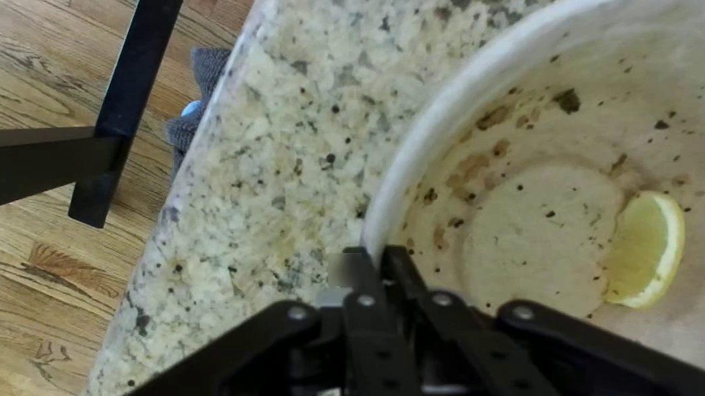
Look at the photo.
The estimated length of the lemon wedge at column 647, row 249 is 5 centimeters.
